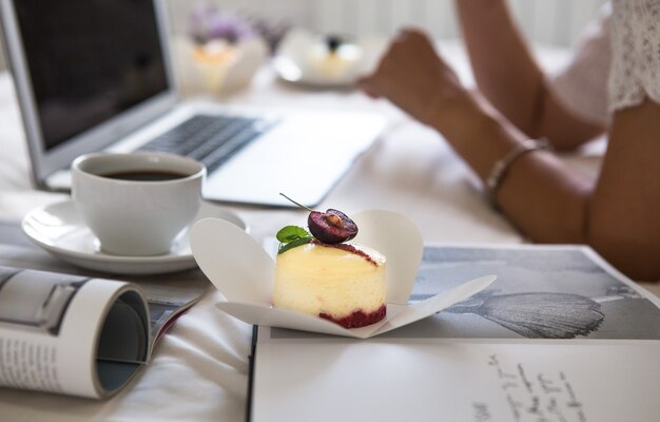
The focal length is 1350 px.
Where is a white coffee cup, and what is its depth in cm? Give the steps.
Pixel: (137, 198)
Edges: (73, 196), (200, 202)
Size in the image = √((200 - 73)² + (202 - 196)²) = 127 px
Physical size ≈ 8.5 cm
Depth = focal length × physical size / size in the image = 1350 × 8.5 / 127 = 90.4 cm
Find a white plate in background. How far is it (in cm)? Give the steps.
Pixel: (325, 63)
Edges: (273, 61), (380, 57)
Size in the image = √((380 - 273)² + (61 - 57)²) = 107 px
Physical size ≈ 13.5 cm
Depth = focal length × physical size / size in the image = 1350 × 13.5 / 107 = 170.3 cm
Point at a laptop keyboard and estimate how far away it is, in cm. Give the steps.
Pixel: (209, 138)
Edges: (139, 149), (271, 127)
Size in the image = √((271 - 139)² + (149 - 127)²) = 134 px
Physical size ≈ 12.7 cm
Depth = focal length × physical size / size in the image = 1350 × 12.7 / 134 = 127.9 cm
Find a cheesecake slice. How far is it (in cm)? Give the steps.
Pixel: (332, 283)
Edges: (275, 272), (386, 292)
Size in the image = √((386 - 275)² + (292 - 272)²) = 113 px
Physical size ≈ 6.6 cm
Depth = focal length × physical size / size in the image = 1350 × 6.6 / 113 = 78.8 cm
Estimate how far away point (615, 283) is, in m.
0.894
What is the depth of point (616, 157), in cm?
103.2
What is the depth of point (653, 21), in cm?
98.2
